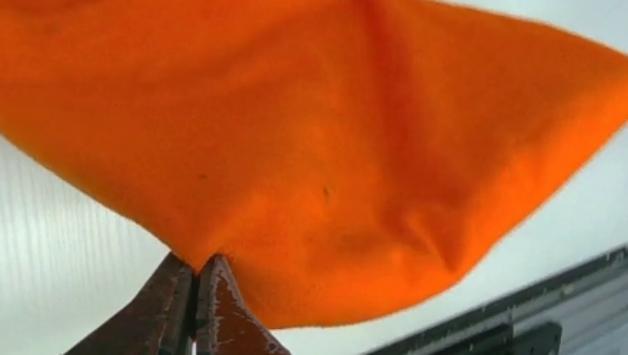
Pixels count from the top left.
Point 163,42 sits 260 mm from the camera.
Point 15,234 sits 266 mm from the camera.
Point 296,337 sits 407 mm from the camera.
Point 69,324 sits 295 mm from the camera.
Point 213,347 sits 88 mm from the camera.
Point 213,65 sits 268 mm from the camera.
